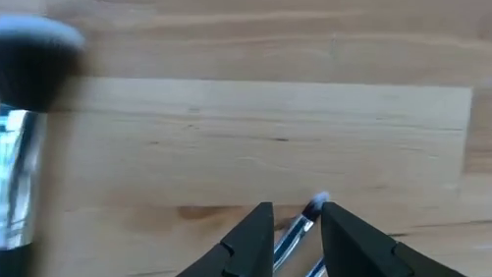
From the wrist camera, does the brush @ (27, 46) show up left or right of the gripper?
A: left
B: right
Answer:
A
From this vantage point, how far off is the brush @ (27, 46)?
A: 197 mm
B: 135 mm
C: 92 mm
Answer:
C
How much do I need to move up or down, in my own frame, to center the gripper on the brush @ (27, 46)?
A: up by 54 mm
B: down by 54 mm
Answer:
A
